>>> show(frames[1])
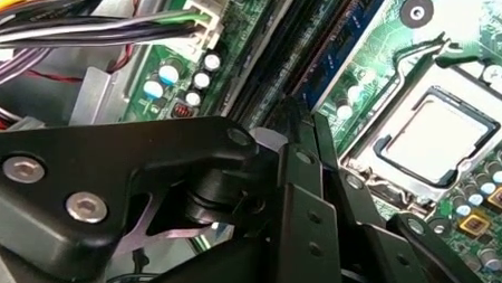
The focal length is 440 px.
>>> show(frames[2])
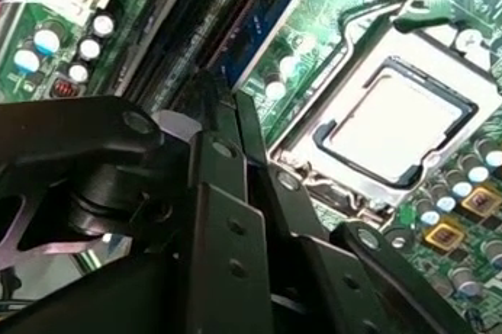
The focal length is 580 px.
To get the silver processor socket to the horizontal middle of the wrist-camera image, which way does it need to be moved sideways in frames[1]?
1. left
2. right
1.
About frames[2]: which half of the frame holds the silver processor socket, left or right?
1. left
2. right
2.
